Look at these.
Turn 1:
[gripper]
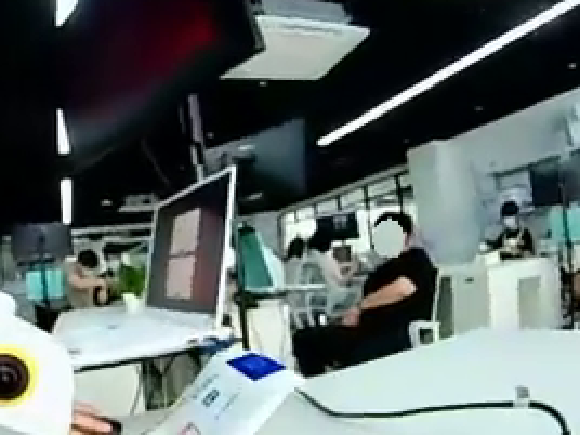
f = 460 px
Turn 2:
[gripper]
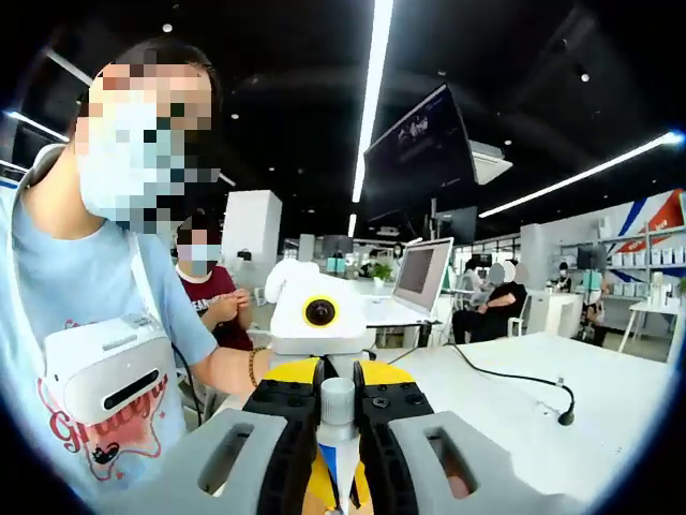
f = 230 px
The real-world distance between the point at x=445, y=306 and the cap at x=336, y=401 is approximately 210 centimetres.
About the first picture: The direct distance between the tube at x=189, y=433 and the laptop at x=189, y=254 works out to 67 centimetres.
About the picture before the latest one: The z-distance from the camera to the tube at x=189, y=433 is 9 centimetres.
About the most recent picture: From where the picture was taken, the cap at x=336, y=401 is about 8 centimetres away.
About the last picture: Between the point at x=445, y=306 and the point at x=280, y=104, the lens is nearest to the point at x=445, y=306.
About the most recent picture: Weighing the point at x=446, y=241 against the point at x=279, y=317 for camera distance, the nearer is the point at x=279, y=317.
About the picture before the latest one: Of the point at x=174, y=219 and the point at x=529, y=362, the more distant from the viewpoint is the point at x=174, y=219.
